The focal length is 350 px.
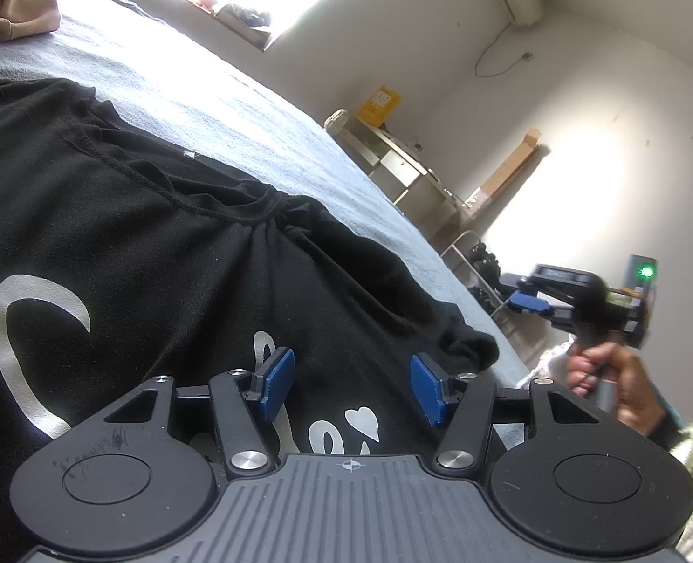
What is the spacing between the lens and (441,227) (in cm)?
192.1

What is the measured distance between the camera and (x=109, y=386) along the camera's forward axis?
81 mm

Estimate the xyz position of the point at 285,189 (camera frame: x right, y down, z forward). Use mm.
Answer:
(-67, -101, 371)

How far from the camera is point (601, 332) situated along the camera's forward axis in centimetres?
29.1

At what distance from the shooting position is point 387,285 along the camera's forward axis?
309 millimetres

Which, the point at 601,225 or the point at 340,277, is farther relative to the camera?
the point at 601,225

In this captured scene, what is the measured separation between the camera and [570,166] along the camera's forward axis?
1.604 metres

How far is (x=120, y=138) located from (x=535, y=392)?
255 millimetres

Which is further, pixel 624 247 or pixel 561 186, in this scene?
pixel 561 186

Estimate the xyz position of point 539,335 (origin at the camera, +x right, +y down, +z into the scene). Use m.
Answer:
(0.960, 0.271, 1.539)

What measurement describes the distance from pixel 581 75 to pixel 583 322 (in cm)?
231.0

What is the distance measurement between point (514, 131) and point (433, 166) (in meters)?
0.602

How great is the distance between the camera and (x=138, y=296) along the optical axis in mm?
115

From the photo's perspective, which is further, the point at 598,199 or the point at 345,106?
the point at 345,106

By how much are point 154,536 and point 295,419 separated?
0.096 m

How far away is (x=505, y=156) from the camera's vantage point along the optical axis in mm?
1882

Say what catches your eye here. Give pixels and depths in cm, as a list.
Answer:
- black shirt [133, 250]: 12.8 cm

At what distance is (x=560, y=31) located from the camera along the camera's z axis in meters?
1.731
